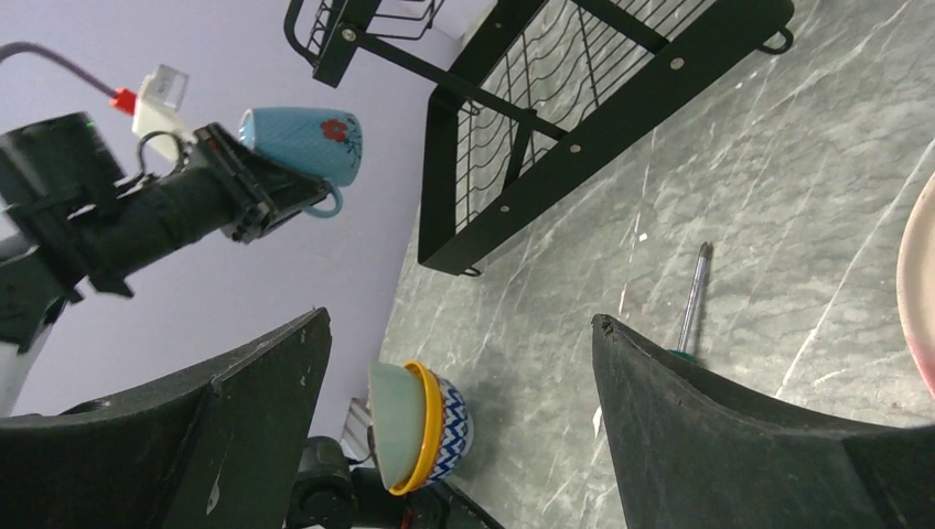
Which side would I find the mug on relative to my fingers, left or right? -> left
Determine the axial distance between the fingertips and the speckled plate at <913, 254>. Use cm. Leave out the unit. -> 5.9
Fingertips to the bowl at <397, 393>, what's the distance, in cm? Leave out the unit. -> 30.9
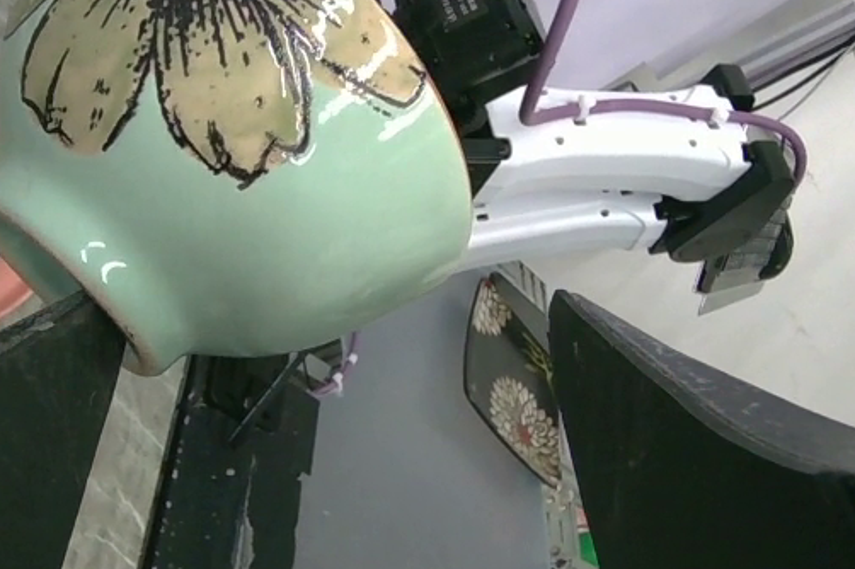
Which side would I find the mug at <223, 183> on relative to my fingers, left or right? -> left
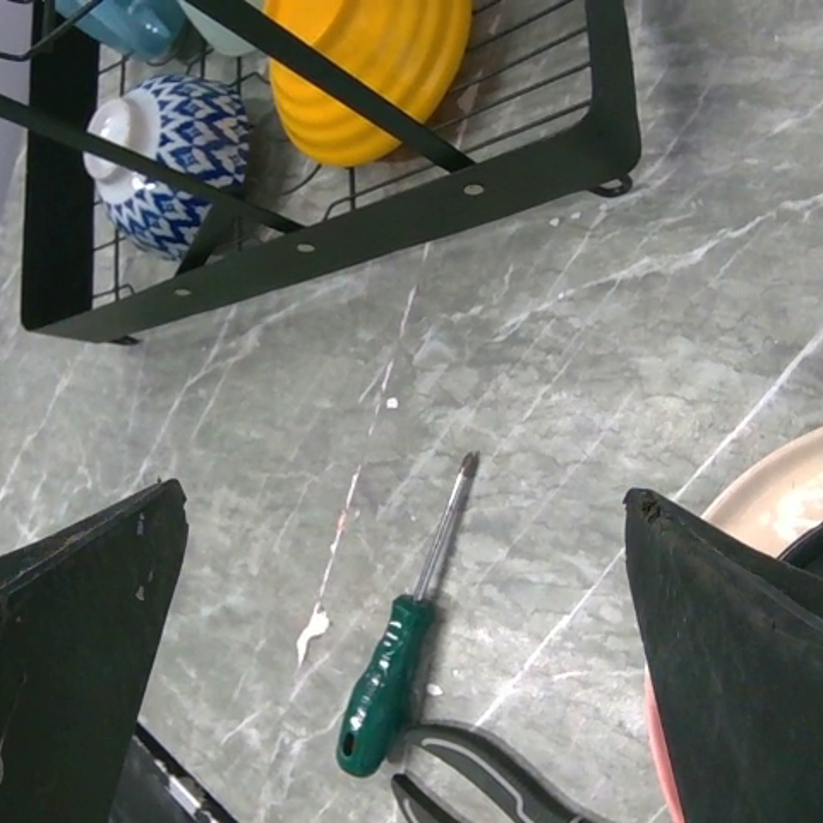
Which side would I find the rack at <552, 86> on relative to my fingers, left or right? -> right
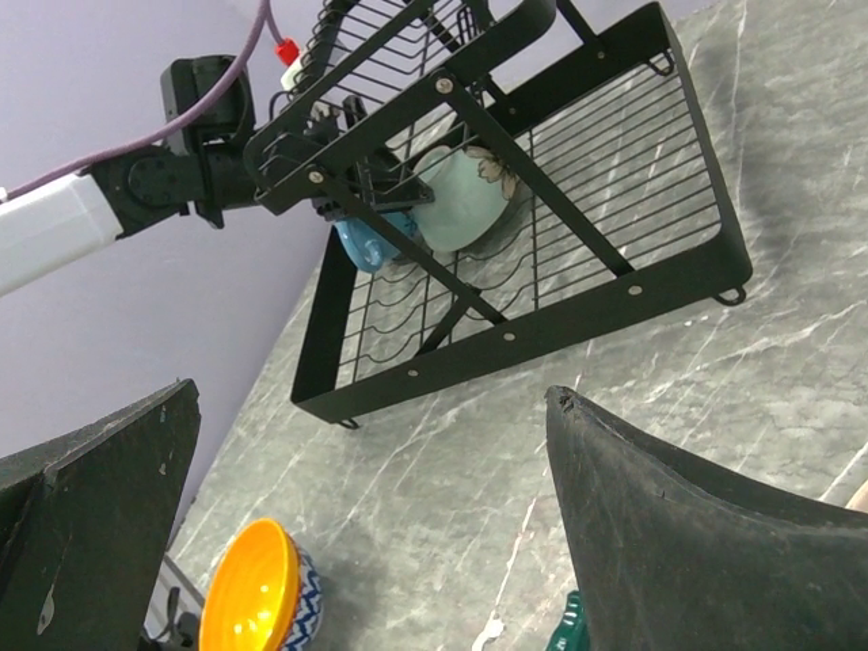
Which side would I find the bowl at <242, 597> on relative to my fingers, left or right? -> left
